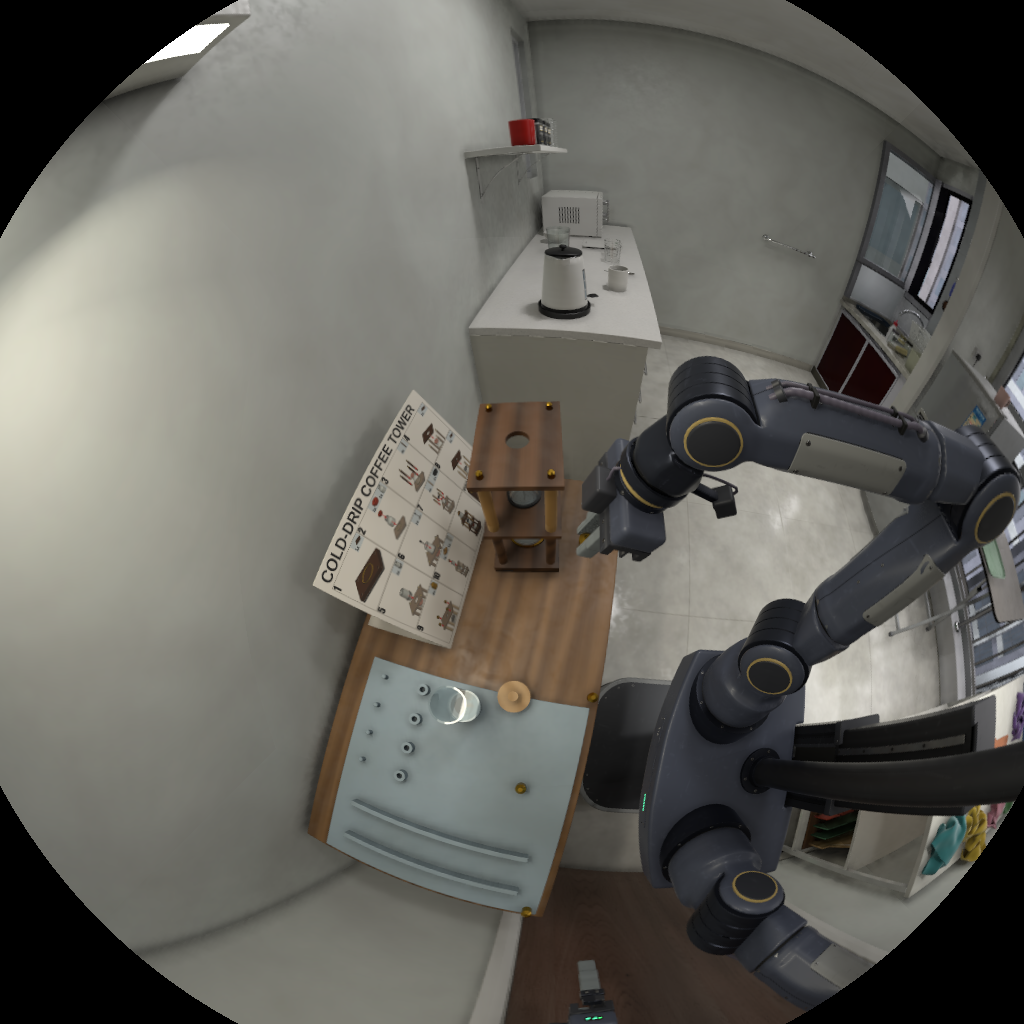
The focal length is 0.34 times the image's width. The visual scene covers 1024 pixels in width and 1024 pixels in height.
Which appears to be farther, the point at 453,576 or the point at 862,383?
the point at 862,383

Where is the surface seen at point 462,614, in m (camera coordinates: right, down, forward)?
(-0.099, 0.205, 0.675)

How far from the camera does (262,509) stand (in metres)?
0.408

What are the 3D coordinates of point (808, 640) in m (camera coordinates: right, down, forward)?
(0.347, 0.151, 0.286)

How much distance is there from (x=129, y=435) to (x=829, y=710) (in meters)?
2.274

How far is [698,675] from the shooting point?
1.609 feet

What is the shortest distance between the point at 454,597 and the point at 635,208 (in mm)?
2686

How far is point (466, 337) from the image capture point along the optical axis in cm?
104.2

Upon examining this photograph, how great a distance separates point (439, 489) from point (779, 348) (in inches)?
126.99

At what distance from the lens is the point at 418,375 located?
31.36 inches

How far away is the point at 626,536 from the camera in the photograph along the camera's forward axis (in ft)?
0.932

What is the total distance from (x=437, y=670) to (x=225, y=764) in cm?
43.5

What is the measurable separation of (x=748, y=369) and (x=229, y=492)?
3174 millimetres

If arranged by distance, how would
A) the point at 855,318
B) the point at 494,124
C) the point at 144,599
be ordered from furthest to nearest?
the point at 855,318 > the point at 494,124 > the point at 144,599

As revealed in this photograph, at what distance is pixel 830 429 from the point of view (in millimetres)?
162

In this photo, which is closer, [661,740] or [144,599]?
[144,599]

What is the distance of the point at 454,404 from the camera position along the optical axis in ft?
3.448

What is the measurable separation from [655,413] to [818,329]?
1.961 meters

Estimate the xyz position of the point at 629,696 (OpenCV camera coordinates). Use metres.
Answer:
(0.386, 0.607, 0.997)

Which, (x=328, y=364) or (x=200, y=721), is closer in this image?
(x=200, y=721)

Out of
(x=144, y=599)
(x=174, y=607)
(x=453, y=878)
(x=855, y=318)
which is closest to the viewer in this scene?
(x=144, y=599)

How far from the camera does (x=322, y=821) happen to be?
439 mm

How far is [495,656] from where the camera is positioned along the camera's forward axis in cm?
62.5
